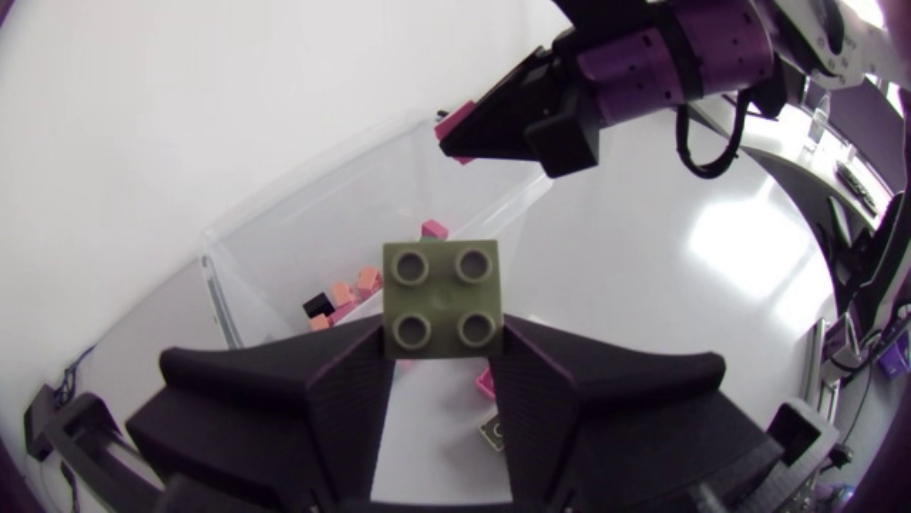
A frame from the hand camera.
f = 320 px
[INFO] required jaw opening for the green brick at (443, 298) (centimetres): 2.9
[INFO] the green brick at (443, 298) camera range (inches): 3.1
